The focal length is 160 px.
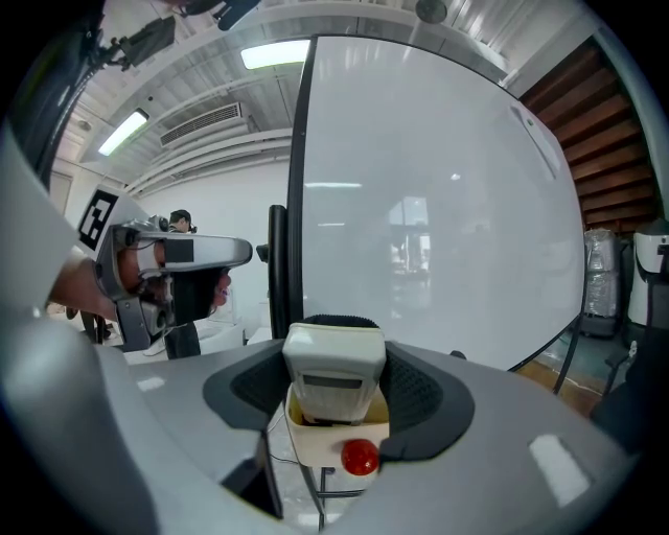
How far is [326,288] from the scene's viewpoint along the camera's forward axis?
7.39 inches

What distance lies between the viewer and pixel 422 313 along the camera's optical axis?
0.636ft

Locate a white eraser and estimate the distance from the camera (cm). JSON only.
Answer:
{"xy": [336, 367], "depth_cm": 7.2}

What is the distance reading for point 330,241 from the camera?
0.189 meters

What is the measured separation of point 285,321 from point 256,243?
2043 mm

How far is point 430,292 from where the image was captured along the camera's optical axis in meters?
0.194

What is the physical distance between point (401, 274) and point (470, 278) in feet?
0.400

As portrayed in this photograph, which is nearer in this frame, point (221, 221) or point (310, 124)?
point (310, 124)

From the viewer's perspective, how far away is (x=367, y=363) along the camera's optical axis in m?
0.069

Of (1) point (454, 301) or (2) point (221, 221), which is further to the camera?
(2) point (221, 221)

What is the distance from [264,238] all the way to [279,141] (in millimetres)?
1228

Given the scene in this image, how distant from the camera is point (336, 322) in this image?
0.090 meters

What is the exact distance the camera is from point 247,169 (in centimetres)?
190.8

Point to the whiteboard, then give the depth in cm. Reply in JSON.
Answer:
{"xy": [448, 188], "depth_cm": 19.4}

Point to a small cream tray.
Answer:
(314, 439)

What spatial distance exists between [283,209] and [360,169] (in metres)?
0.113

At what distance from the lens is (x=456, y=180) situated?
194 millimetres

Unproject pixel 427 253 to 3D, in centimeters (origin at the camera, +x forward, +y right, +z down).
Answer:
(19.3, 12.4, -1.4)

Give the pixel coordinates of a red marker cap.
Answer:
(361,458)

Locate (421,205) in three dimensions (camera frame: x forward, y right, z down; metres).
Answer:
(0.193, 0.120, -0.081)

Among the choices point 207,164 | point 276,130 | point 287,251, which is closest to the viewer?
point 287,251
